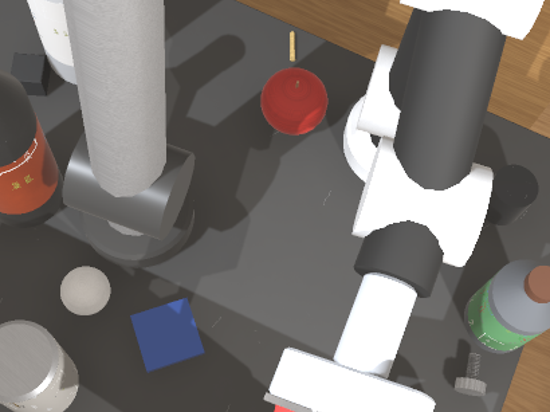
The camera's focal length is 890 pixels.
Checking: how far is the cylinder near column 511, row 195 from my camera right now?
About 0.866 meters.
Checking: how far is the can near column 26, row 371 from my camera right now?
About 0.715 meters.
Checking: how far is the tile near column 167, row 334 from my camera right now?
About 0.847 meters.
